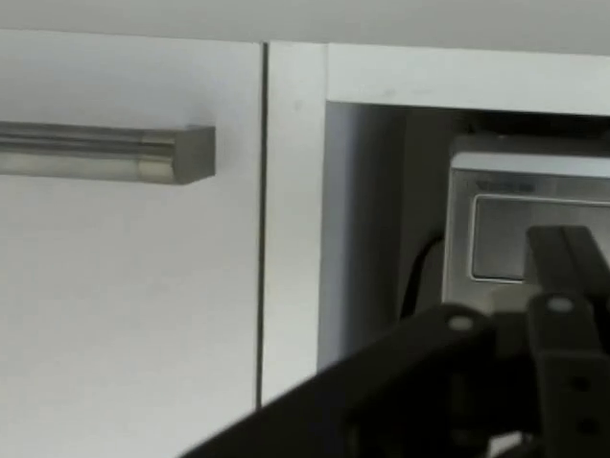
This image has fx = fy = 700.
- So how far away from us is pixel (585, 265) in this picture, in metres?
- roughly 0.137 metres
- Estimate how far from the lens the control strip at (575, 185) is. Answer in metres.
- roughly 0.222 metres
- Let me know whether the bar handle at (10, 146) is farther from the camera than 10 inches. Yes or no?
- no
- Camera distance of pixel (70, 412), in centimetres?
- roughly 26.7 centimetres
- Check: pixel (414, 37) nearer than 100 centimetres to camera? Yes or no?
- yes
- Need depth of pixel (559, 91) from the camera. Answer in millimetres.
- roughly 206 millimetres
